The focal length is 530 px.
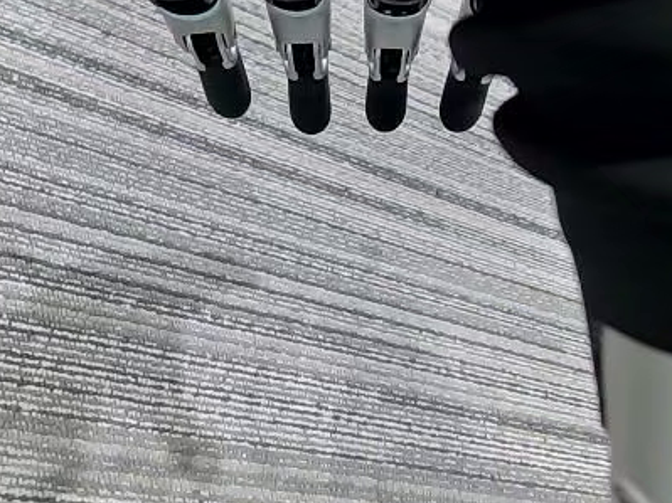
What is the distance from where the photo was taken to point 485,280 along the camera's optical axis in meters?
0.397

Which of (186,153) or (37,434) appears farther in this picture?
(186,153)

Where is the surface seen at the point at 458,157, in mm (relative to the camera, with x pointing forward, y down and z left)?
(436, -79, -103)

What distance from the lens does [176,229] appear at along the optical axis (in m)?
0.306

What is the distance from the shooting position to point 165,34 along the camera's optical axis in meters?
0.355

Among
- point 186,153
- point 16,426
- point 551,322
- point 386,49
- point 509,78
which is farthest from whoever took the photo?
point 551,322

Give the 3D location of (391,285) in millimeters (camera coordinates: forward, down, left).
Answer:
(358, 23, -38)

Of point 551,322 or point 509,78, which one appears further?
point 551,322

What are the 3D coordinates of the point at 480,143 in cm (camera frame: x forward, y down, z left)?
(45.5, -9.5, -12.7)

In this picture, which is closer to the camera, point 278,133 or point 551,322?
point 278,133

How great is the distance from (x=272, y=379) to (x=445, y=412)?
0.385ft

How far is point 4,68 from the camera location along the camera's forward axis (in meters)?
0.297

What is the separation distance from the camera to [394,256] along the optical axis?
0.368 m

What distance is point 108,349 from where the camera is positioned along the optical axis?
26.9 cm

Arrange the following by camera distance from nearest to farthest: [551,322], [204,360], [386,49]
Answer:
1. [386,49]
2. [204,360]
3. [551,322]

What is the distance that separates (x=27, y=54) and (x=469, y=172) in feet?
1.056

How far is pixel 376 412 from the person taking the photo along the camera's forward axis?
12.57 inches

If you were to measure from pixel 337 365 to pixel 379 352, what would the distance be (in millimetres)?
32

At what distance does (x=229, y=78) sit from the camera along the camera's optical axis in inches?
6.06

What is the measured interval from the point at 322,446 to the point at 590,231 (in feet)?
0.856

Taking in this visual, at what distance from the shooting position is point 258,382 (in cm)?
29.5

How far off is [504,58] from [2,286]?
0.889ft

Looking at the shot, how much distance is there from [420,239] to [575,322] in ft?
0.490
